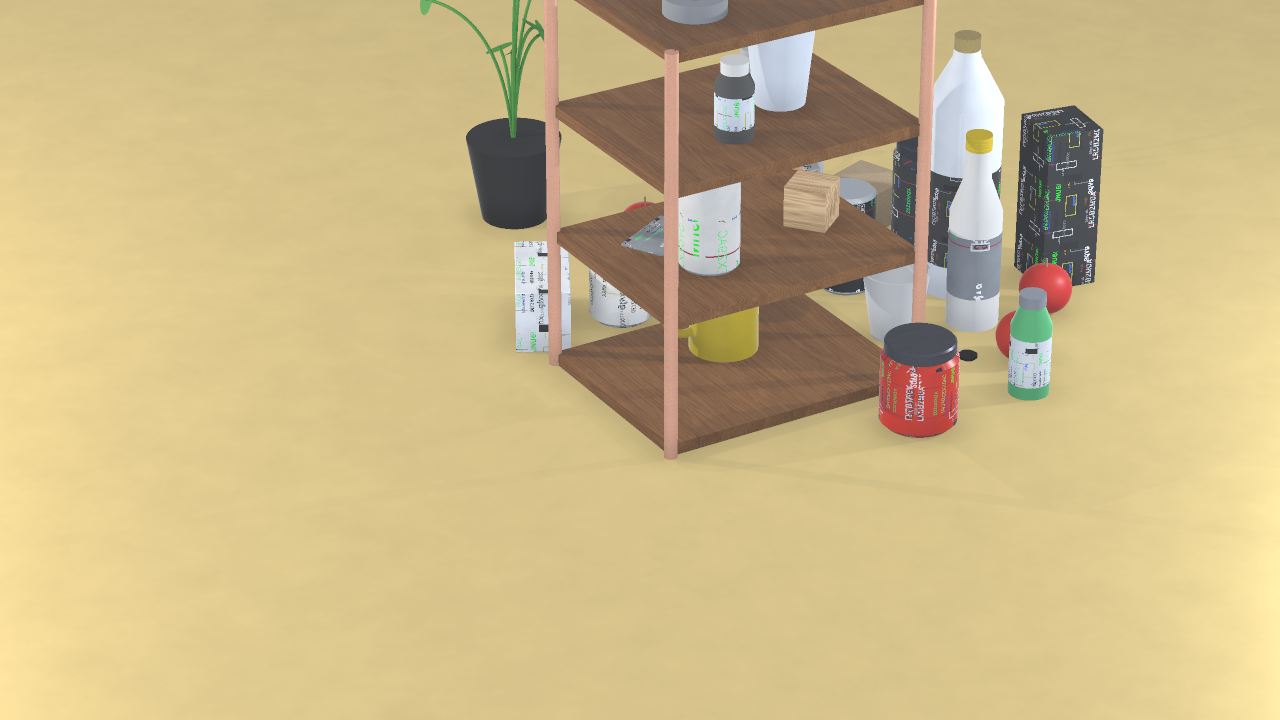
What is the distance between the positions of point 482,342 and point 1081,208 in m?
0.703

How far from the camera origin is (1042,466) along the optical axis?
403.1 centimetres

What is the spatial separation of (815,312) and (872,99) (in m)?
0.318

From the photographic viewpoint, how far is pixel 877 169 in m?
4.567

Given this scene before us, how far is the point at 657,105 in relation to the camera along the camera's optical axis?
13.411ft

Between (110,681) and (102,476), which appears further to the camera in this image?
(102,476)

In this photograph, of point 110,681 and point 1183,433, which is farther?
point 1183,433

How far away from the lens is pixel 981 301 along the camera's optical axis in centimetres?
428.7

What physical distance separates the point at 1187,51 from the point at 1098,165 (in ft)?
2.372

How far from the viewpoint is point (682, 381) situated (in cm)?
417.1

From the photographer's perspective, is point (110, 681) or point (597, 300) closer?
point (110, 681)

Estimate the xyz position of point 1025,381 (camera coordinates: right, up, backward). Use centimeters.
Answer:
(41.9, -2.3, -415.0)

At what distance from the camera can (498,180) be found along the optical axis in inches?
177.29

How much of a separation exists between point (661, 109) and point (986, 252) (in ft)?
1.419

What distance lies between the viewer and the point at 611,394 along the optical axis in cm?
414.5

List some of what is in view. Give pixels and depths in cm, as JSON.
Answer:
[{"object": "jar", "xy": [919, 380], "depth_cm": 404.7}, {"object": "can", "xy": [710, 231], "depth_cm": 403.3}]

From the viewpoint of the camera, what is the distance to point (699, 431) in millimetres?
4071

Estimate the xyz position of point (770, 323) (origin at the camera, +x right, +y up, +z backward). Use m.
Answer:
(0.147, 0.041, -4.294)
